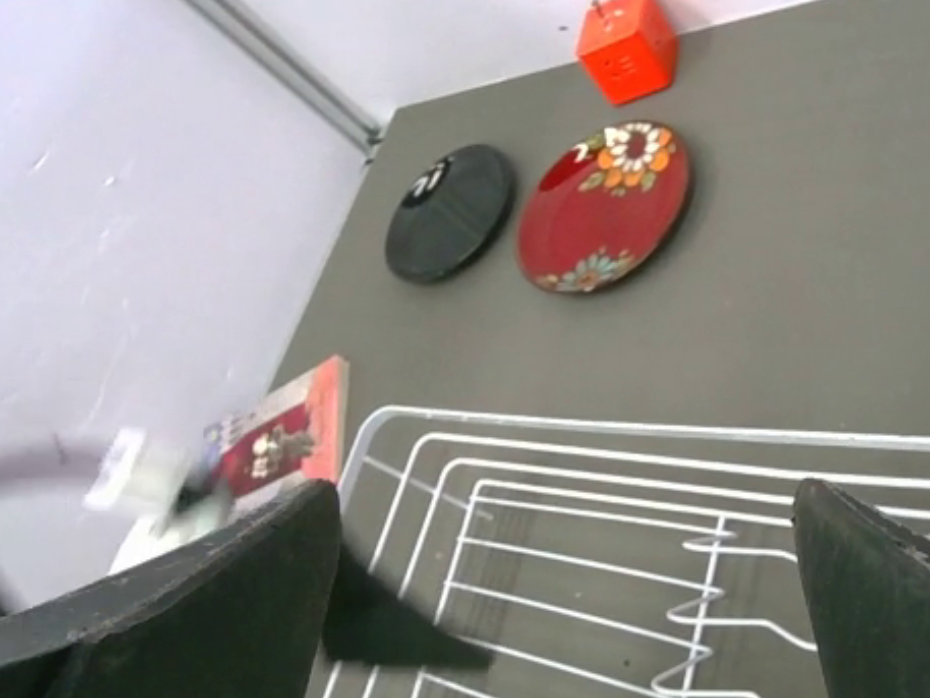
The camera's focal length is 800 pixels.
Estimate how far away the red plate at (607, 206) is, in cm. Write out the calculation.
Physical size ~ 15.7 cm
Opposite edges: (531, 280), (675, 136)
Size in the image = sqrt((675 - 531)**2 + (280 - 136)**2) = 204 px
Distance = focal length * physical size / size in the image = 800 * 15.7 / 204 = 61.6 cm
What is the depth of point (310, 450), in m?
0.711
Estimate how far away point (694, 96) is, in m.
0.638
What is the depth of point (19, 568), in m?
0.720
